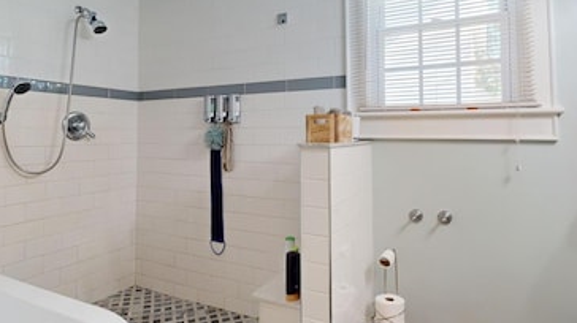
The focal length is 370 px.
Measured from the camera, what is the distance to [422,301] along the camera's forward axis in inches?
78.4

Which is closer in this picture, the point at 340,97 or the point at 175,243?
the point at 340,97

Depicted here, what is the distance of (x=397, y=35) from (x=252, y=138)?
3.44 ft

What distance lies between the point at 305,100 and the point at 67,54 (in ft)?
5.09

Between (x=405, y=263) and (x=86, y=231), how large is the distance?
197 cm

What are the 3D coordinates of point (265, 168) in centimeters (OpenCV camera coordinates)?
(-15, 3, 232)

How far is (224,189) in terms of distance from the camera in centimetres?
245

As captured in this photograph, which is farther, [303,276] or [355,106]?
[355,106]

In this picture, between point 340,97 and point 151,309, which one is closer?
point 340,97

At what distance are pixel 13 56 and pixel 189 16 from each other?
1.09 meters

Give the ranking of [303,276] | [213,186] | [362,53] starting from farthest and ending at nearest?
[213,186] > [362,53] > [303,276]

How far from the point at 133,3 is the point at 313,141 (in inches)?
78.5

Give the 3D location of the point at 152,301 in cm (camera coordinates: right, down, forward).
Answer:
(-92, 92, 259)

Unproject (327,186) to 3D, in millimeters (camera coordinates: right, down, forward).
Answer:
(147, 84, 1475)

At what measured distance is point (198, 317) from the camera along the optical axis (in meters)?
2.41

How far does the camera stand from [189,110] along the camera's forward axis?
2.53 metres

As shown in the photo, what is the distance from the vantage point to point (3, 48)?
6.28 ft

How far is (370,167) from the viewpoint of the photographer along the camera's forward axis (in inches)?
78.6

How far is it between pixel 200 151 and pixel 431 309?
5.35 ft

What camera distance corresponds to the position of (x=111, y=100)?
8.36 ft

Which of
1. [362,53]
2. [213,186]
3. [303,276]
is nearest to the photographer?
[303,276]

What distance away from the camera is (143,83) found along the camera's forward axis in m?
2.72

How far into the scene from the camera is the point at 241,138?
7.79 ft
